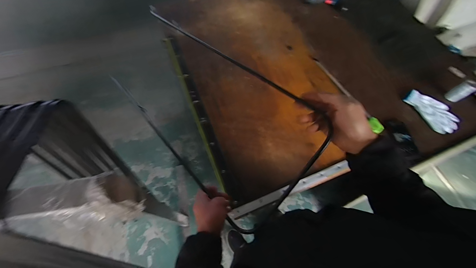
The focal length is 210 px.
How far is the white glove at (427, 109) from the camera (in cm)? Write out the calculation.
Endpoints: (411, 90), (455, 131)
Real size ≈ 25.8 cm
Apparent size = √((455 - 411)² + (131 - 90)²) = 60 px
Distance from the camera = focal length × real size / apparent size = 210 × 25.8 / 60 = 90.3 cm
